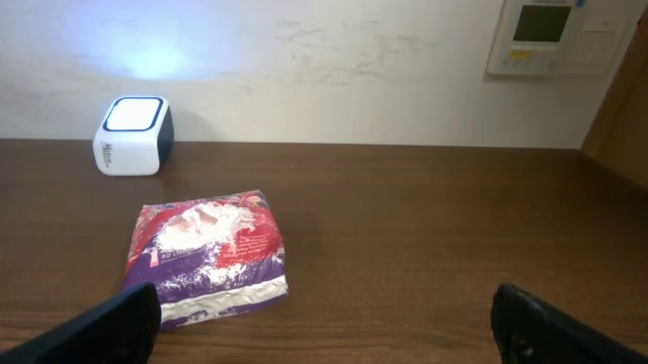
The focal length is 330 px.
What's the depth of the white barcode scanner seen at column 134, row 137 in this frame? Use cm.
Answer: 47.3 centimetres
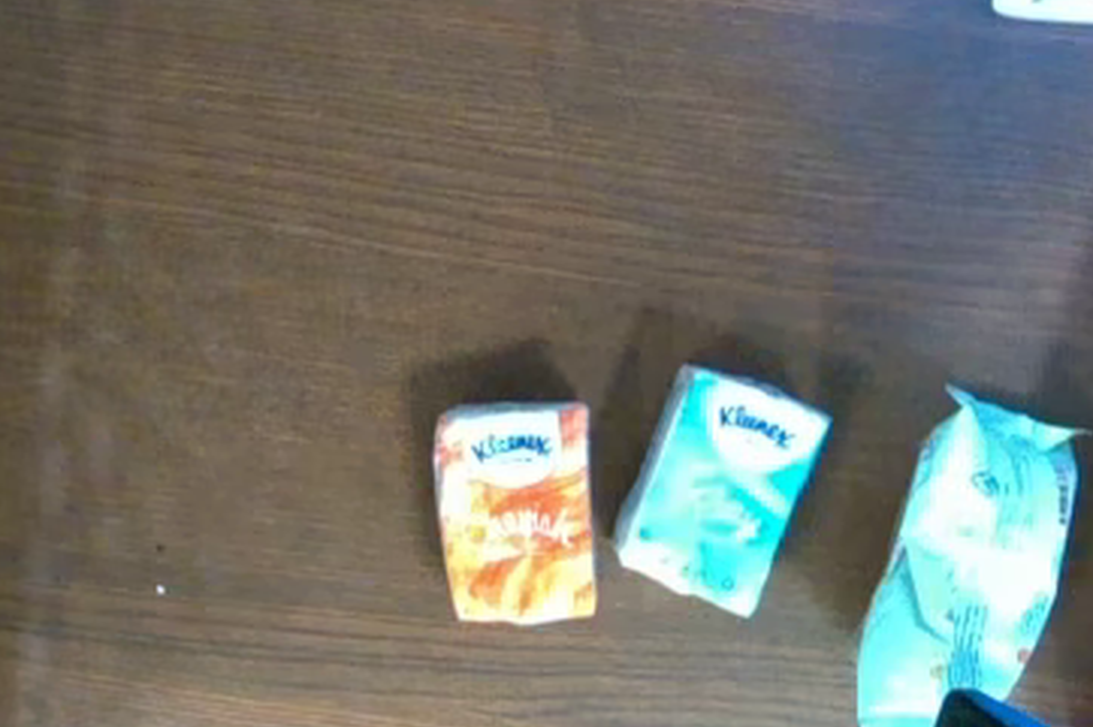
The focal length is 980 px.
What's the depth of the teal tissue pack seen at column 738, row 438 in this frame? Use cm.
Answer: 33.8 centimetres
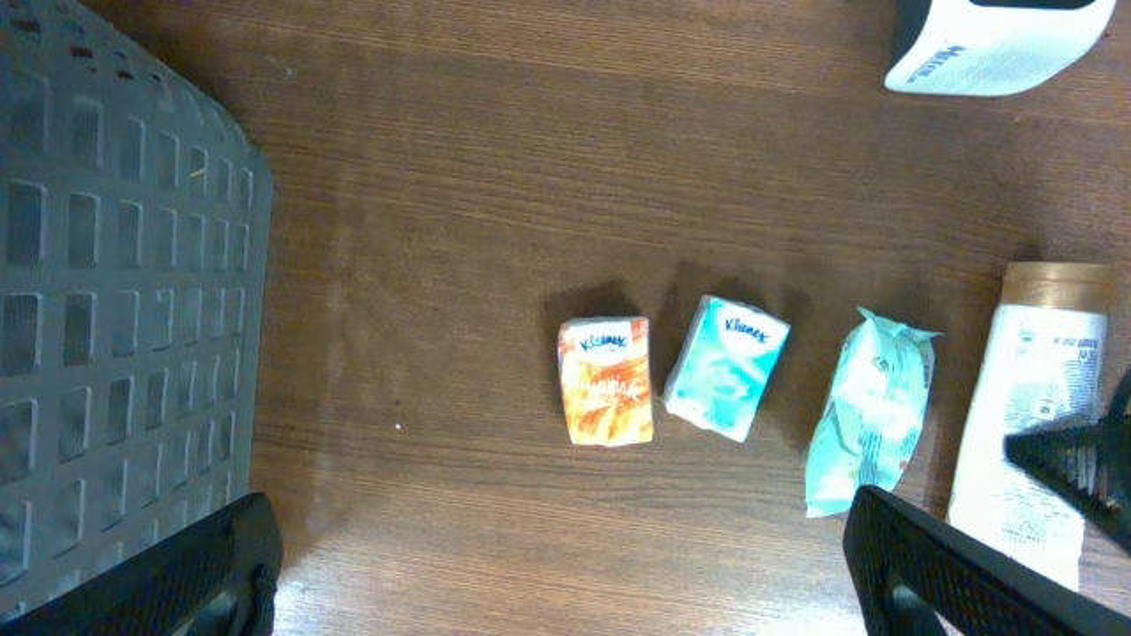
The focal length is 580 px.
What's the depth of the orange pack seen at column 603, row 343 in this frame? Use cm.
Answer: 34.4 centimetres
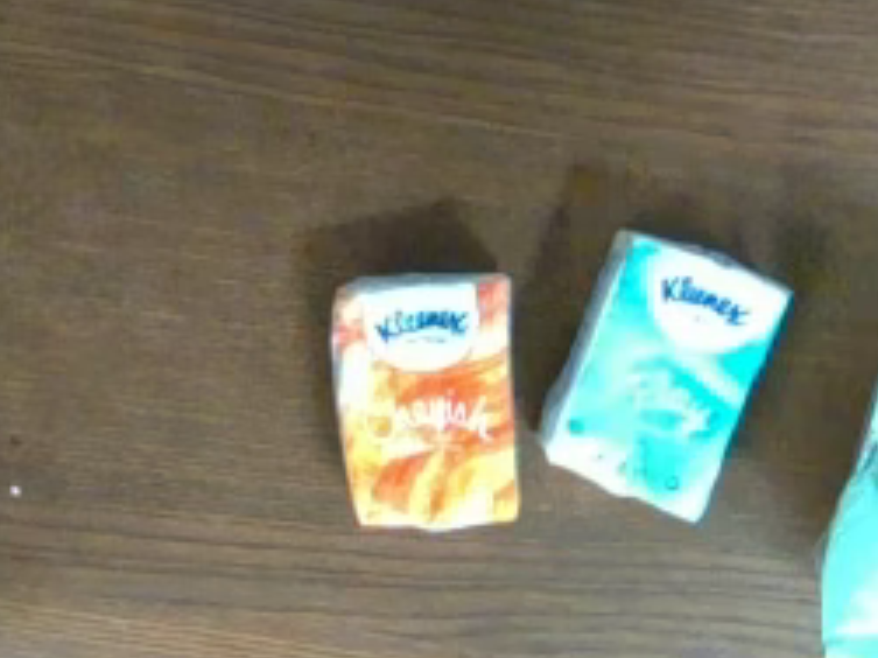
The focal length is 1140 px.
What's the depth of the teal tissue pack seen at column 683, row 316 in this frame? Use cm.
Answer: 33.8 centimetres
